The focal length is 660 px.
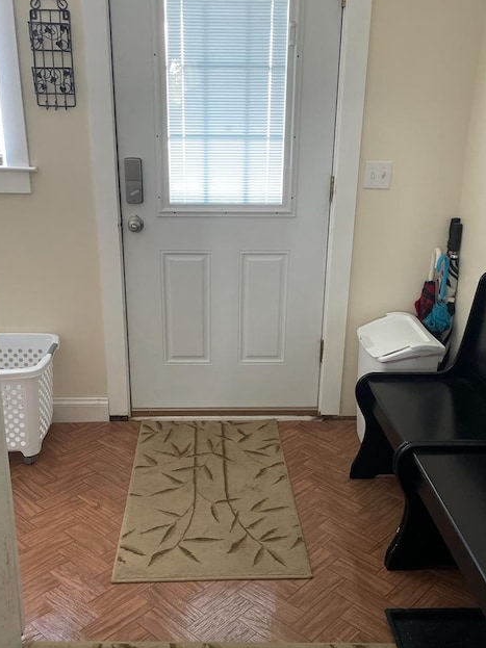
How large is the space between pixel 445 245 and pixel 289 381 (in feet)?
3.04

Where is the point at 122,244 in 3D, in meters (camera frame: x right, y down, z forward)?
(-0.53, -0.34, 2.87)

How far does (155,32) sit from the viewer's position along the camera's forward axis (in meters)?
2.65

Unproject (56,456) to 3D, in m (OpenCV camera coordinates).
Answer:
(-0.80, 0.57, 2.79)

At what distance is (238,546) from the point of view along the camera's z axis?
7.28ft

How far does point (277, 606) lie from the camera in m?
1.95

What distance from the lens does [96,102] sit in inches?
106

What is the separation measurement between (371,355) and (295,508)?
68 centimetres

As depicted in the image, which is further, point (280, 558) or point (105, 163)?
point (105, 163)

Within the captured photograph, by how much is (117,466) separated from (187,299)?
80cm

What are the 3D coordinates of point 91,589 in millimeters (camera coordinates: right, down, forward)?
(-478, 835, 2015)

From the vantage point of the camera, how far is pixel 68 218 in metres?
2.82

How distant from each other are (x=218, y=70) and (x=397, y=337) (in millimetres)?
1301

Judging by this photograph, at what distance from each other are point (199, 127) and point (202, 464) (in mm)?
1399

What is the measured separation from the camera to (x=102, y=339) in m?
2.99

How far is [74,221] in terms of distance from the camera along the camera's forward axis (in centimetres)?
282

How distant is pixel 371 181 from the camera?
9.22ft

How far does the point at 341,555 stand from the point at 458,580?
377mm

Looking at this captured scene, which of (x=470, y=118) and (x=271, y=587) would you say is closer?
(x=271, y=587)

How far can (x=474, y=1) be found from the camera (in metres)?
2.62
